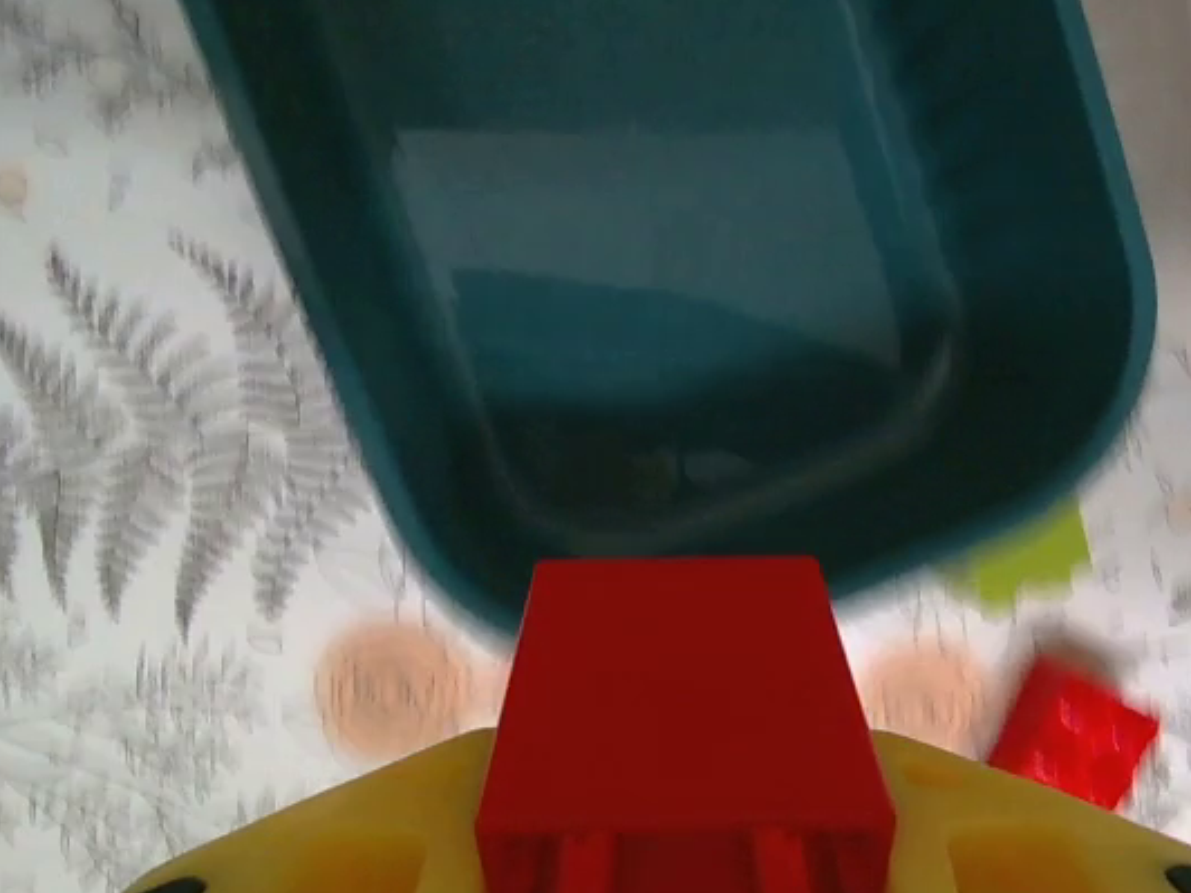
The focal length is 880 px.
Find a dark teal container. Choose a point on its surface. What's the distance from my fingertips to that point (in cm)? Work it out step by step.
Where the fingertips would meet: pixel (682, 777), depth ≈ 9.4 cm
Dark teal container: pixel (699, 233), depth ≈ 23.2 cm
Ahead = object depth - fingertip depth = 23.2 - 9.4 = 13.8 cm
Right of the fingertips ≈ 0.7 cm
Down from the fingertips ≈ -9.4 cm
Distance = √(ahead² + right² + down²) = √(13.8² + 0.7² + (-9.4)²) = 16.7 cm
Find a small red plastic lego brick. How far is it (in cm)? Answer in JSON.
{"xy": [1068, 737], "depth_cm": 23.6}
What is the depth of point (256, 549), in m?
0.226
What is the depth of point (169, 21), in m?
0.216
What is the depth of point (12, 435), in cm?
21.8
